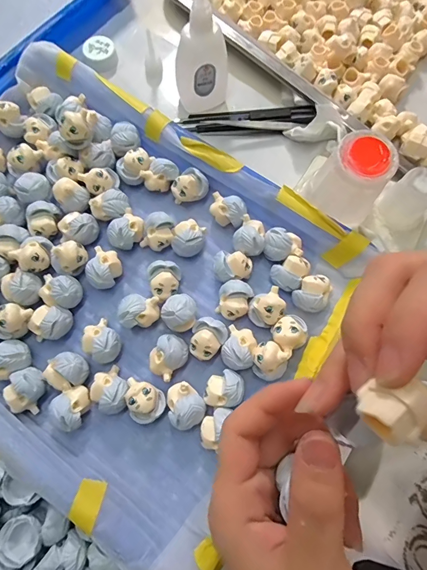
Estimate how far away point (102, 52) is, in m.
0.317
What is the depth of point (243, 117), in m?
0.302
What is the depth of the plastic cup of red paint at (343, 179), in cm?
25.0
